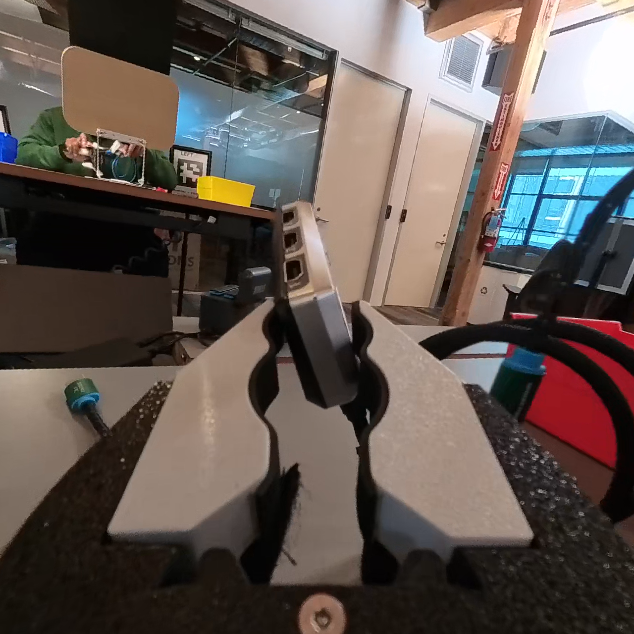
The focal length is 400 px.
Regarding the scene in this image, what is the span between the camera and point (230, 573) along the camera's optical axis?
0.180 ft

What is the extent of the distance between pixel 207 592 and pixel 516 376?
148 millimetres

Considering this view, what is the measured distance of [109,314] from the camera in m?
0.453

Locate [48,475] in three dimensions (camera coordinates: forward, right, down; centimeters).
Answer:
(21.4, -14.7, 8.9)

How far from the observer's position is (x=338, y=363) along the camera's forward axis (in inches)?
4.58

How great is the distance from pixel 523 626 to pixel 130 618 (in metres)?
0.049

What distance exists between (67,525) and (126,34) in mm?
1605

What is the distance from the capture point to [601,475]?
324 mm

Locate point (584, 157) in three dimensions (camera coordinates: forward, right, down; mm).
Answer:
(4935, 3226, -1871)

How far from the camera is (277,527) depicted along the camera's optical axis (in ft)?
0.667

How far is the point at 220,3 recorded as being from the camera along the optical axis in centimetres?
343.2

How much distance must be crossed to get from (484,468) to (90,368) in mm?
361

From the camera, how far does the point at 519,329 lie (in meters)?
0.151

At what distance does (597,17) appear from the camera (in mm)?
3765

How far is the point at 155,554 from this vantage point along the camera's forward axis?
0.058 meters

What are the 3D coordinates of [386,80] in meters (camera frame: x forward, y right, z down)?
(4.355, 0.728, -2.429)
